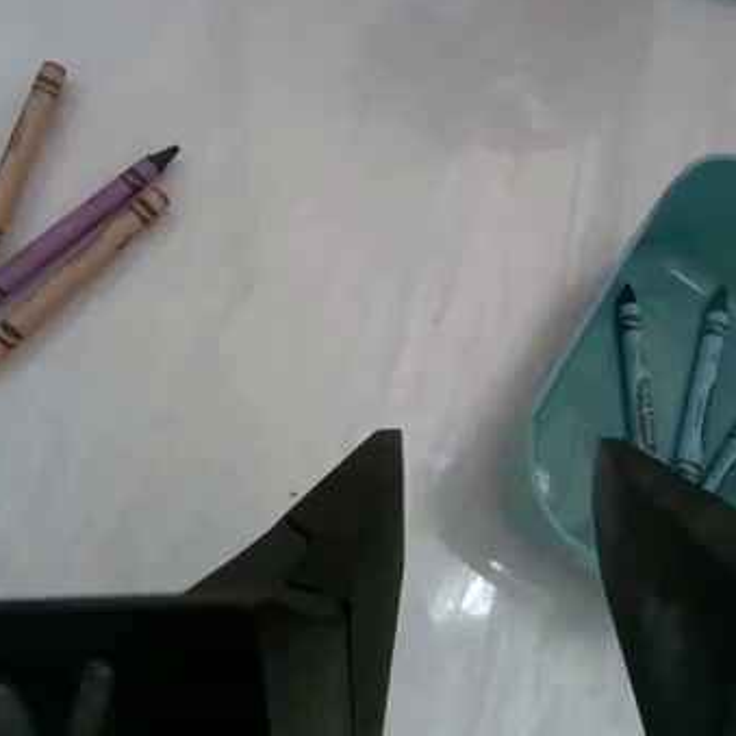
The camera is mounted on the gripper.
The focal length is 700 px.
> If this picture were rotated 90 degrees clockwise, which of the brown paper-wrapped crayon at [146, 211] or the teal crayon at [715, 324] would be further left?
the teal crayon
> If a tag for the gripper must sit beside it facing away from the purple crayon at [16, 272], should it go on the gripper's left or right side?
right
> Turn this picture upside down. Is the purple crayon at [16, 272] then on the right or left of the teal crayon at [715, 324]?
right
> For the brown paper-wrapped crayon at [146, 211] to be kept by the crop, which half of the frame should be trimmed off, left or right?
right
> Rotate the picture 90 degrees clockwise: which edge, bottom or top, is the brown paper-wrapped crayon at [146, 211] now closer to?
top
